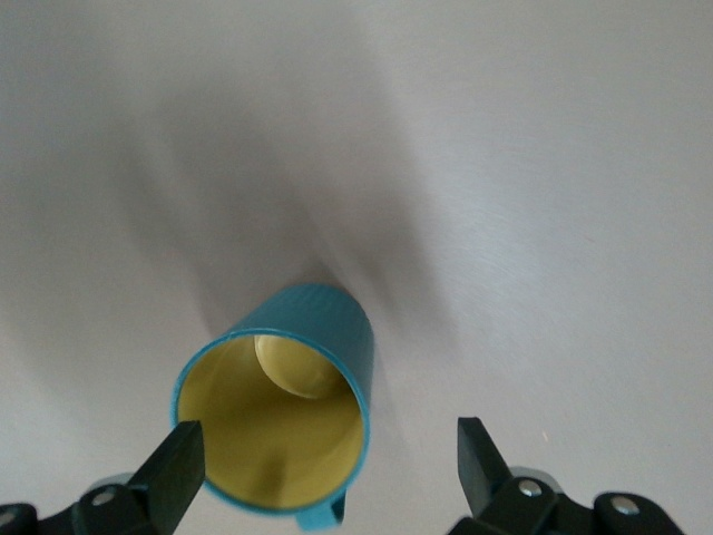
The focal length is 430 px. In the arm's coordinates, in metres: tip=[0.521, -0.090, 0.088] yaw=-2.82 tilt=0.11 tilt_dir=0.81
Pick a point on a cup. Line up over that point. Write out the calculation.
Cup: at (275, 390)
Where the gripper would land: (354, 343)
Error right in the image ≈ -0.043 m
Error up in the image ≈ -0.021 m
Image right, in the arm's axes = (cos(yaw), sin(yaw)) = (cos(-2.82), sin(-2.82)) = (-0.949, -0.316)
Image up, in the arm's axes = (-sin(yaw), cos(yaw)) = (0.316, -0.949)
Move = error right × image right + error up × image up = -0.043 × (-0.949, -0.316) + (-0.021) × (0.316, -0.949) = (0.034, 0.034) m
Goal = tip + move = (0.521, -0.090) + (0.034, 0.034) = (0.555, -0.056) m
Distance to move = √(0.034² + 0.034²) = 0.048 m
Lined up already (within 0.02 m)? 0.048 ≥ 0.02, so no
